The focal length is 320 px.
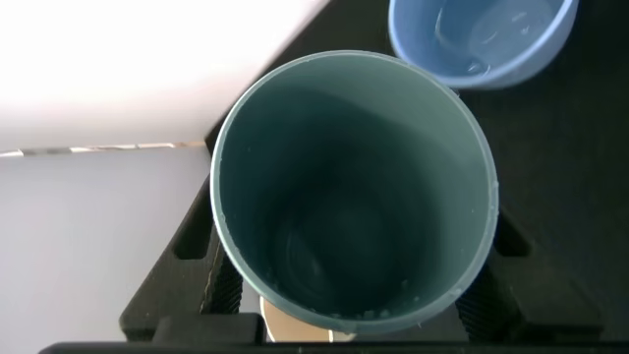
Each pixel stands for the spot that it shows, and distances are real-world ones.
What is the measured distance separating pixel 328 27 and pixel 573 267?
287mm

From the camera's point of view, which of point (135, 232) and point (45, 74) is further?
point (135, 232)

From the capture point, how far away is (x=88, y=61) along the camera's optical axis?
31.7cm

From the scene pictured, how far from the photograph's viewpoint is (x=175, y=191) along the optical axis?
452 mm

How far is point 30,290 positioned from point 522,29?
19.65 inches

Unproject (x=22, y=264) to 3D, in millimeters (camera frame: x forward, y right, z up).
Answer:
(335, -305, -94)

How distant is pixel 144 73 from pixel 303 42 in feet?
0.591

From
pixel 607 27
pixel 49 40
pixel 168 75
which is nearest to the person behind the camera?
pixel 607 27

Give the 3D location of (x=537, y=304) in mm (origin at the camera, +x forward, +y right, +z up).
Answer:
(68, 49, -28)

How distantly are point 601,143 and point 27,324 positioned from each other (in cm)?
51.3

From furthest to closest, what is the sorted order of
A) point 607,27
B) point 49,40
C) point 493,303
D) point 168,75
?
1. point 168,75
2. point 49,40
3. point 607,27
4. point 493,303

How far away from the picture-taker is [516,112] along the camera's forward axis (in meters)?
0.221

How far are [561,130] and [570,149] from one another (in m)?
0.014

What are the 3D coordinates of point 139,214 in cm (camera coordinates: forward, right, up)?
(41.6, -22.3, -5.1)

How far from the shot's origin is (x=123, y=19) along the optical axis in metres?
0.290

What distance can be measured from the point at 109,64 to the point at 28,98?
0.095 metres

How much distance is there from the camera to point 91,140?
0.417m

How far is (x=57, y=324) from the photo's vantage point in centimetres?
33.4

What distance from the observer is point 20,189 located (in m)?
0.355

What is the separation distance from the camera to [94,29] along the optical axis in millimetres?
291

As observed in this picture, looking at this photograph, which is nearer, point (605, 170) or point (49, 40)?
point (605, 170)

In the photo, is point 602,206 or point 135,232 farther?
point 135,232

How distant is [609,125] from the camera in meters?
0.188
